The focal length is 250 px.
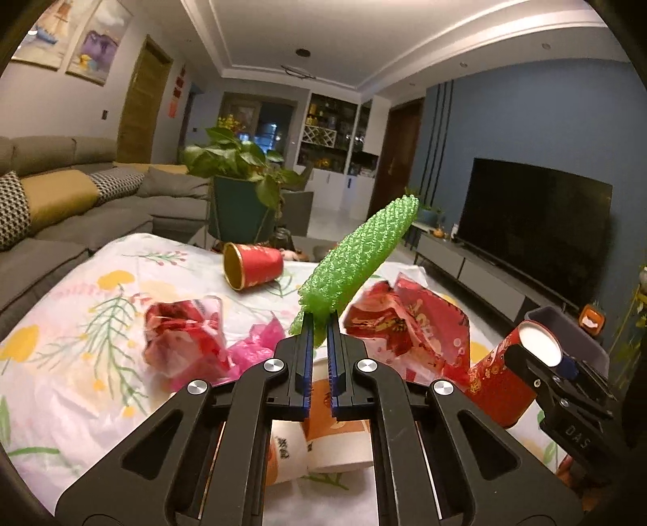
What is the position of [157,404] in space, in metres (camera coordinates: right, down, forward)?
(-0.136, 0.120, 0.142)

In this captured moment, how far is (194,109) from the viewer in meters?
3.837

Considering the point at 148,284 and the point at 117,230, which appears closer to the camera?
the point at 148,284

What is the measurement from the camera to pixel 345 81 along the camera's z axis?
3.832 m

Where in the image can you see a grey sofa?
(96, 228)

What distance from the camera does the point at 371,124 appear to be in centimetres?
404.9

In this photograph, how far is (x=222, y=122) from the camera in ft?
9.931

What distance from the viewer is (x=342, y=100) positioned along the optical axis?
4.273 meters

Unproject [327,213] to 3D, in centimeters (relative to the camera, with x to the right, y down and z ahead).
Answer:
(9.1, -82.4, 455.6)

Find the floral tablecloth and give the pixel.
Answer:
(80, 324)

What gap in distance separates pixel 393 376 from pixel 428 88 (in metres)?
4.024

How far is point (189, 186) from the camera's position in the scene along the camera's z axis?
1.699m

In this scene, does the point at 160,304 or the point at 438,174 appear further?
the point at 438,174

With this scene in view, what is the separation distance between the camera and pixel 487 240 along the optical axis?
1778 mm

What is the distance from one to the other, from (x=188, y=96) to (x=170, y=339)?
4.836m

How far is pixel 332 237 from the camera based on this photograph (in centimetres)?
299.5

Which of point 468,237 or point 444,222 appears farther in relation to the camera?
point 444,222

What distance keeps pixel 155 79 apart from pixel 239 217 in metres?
3.262

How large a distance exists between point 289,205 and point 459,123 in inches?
87.54
